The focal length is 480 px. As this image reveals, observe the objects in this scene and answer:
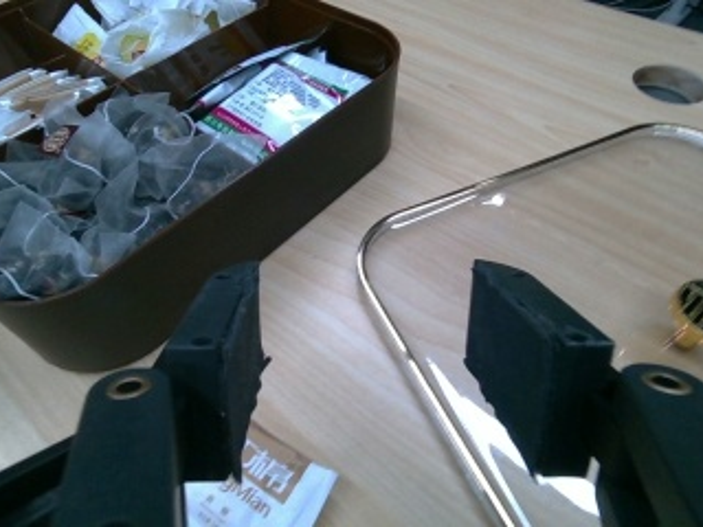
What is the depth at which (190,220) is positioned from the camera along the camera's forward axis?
7.68 inches

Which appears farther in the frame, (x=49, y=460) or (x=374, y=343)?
(x=374, y=343)

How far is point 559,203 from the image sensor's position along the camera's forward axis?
0.29 m

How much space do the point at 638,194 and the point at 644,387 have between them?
26.7 cm

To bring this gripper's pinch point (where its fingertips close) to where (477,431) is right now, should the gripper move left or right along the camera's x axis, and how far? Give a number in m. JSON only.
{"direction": "right", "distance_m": 0.051}

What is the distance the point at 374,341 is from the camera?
0.760ft

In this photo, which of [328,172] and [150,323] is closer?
[150,323]

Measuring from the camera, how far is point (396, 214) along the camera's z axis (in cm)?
27.7

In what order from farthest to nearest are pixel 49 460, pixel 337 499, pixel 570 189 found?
pixel 570 189, pixel 337 499, pixel 49 460

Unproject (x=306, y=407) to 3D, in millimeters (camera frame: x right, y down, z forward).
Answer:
(-20, 64, 212)

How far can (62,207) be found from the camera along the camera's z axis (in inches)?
8.38

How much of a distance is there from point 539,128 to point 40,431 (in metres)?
0.34

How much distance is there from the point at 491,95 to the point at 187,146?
0.23 meters

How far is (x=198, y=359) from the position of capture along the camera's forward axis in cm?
6.8

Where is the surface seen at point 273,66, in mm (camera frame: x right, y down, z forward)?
(-46, -115, 276)

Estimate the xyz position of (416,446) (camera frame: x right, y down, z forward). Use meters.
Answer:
(0.027, 0.077, 0.202)

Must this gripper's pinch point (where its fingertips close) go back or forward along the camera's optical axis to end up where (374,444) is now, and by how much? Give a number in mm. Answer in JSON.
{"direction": "forward", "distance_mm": 90}

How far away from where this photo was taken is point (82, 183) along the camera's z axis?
21.8 centimetres

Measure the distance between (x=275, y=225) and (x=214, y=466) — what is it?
0.607 feet

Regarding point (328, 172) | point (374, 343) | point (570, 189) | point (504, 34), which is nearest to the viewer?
point (374, 343)

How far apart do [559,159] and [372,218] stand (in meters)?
0.13

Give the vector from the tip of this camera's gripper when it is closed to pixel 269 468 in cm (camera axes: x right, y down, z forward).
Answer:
(-3.6, 7.7, 7.9)

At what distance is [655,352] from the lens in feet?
0.75

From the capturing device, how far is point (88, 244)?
194mm

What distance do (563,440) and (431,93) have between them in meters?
0.32

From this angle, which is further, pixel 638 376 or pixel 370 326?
pixel 370 326

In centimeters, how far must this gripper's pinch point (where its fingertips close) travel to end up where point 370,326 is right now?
12.6
